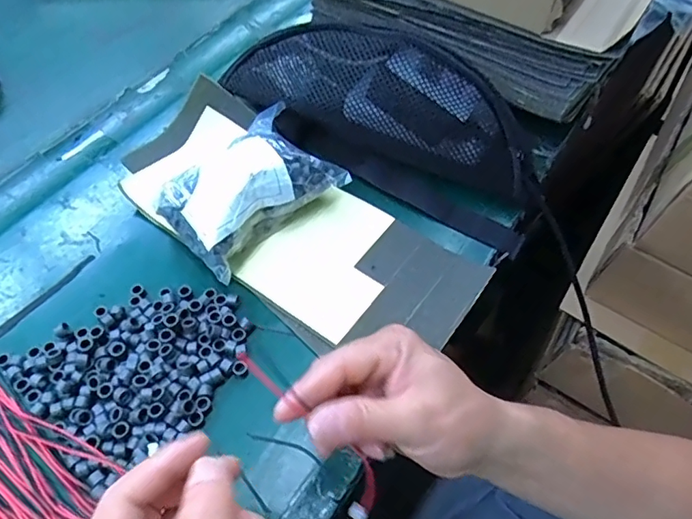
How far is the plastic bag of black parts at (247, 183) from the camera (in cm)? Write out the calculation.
Edge pixels: (156, 214), (284, 106)
Actual span ≈ 13.6 cm
Span in the image = sqrt((284 - 156)^2 + (214 - 106)^2) = 167 px
Focal length ≈ 520 px
Distance from the camera = focal length * actual span / span in the image = 520 * 13.6 / 167 = 42.3 cm
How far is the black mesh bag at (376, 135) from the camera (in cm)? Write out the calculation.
Edge pixels: (220, 79), (521, 239)
Actual span ≈ 29.2 cm
Span in the image = sqrt((521 - 220)^2 + (239 - 79)^2) = 341 px
Distance from the camera = focal length * actual span / span in the image = 520 * 29.2 / 341 = 44.5 cm
